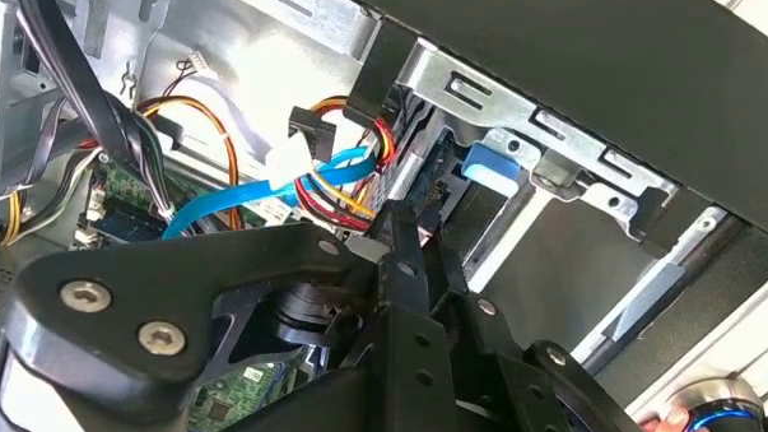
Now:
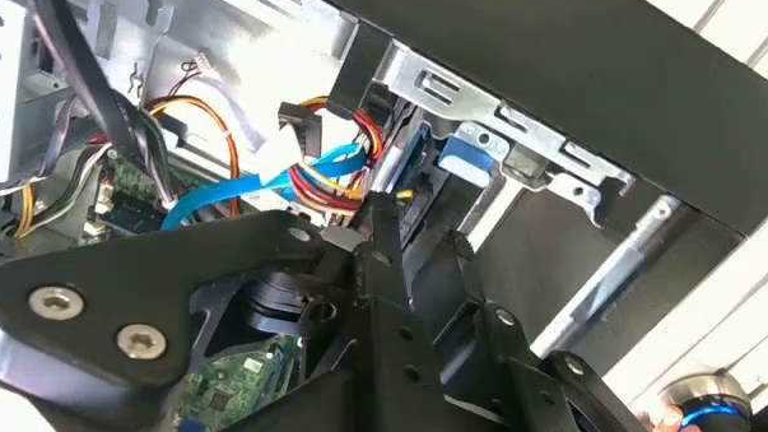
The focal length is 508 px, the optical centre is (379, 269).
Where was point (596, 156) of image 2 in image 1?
[639, 165]
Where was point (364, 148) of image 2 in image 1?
[374, 152]
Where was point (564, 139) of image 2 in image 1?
[605, 147]
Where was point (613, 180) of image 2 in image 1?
[655, 190]
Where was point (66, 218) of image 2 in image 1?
[56, 225]
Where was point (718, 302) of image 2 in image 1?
hidden
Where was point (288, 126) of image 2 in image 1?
[299, 134]
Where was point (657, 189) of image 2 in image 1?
[703, 199]
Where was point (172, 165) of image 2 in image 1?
[167, 169]
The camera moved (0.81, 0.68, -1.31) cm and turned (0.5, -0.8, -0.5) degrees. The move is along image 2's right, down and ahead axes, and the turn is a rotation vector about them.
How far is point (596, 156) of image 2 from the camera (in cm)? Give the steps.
Same point in image 1: (639, 165)
Lens distortion: small
With the camera's turn undone = (639, 165) rotated by (-0.5, 0.8, 0.5) degrees = (648, 171)
Parallax in x = 648 − 596 = 52 px
Pixels from centre = 648 − 379 = 269 px
Depth = (focal length × move right − pixels from centre × move ahead) ÷ parallax = (508 × 0.81 − 269 × (-1.31)) ÷ 52 = (411.48 − (-352.39)) ÷ 52 = 763.87 ÷ 52 = 14.7 cm
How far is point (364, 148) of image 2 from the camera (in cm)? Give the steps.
Same point in image 1: (374, 152)
Lens distortion: small
With the camera's turn undone = (374, 152) rotated by (-0.5, 0.8, 0.5) degrees = (382, 157)
Parallax in x = 382 − 364 = 18 px
Pixels from centre = 382 − 379 = 3 px
Depth = (focal length × move right − pixels from centre × move ahead) ÷ parallax = (508 × 0.81 − 3 × (-1.31)) ÷ 18 = (411.48 − (-3.93)) ÷ 18 = 415.41 ÷ 18 = 23.1 cm
